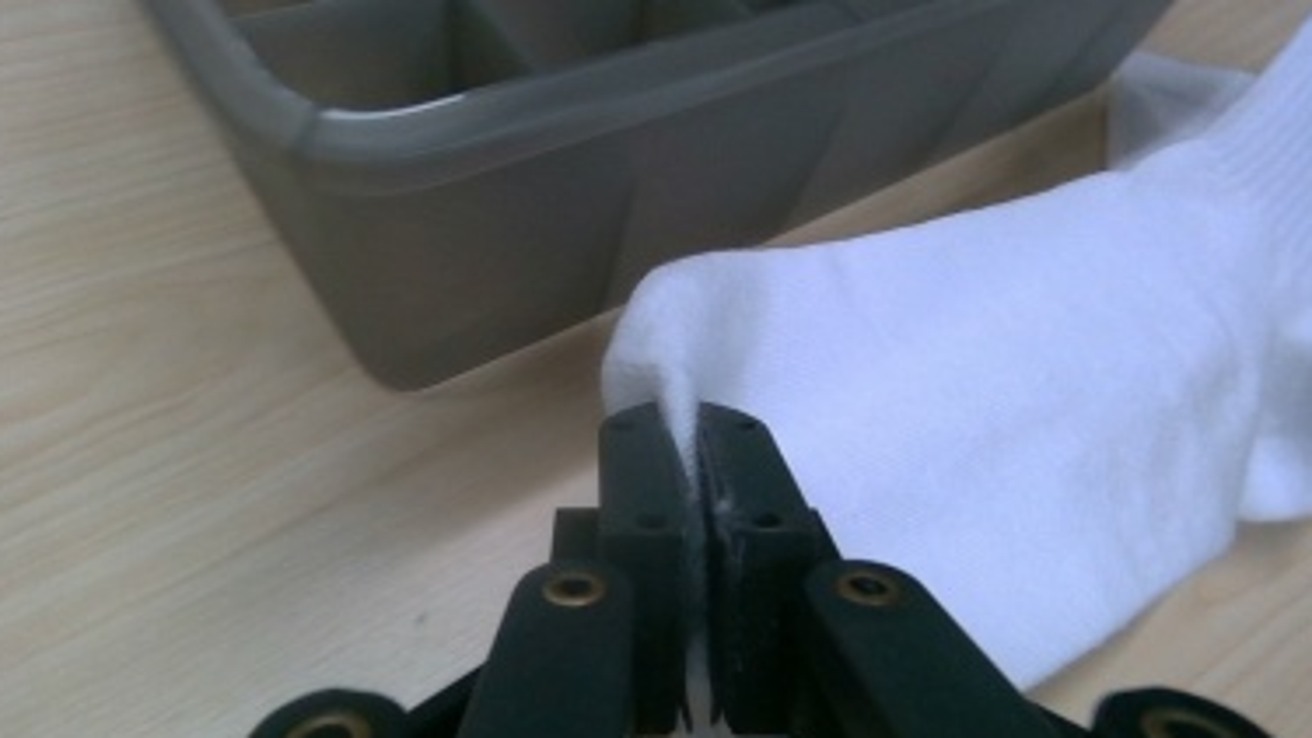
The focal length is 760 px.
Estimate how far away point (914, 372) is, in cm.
14.6
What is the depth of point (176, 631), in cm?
14.0
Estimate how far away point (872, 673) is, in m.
0.060
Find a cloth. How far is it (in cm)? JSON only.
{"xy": [1040, 372], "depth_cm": 15.0}
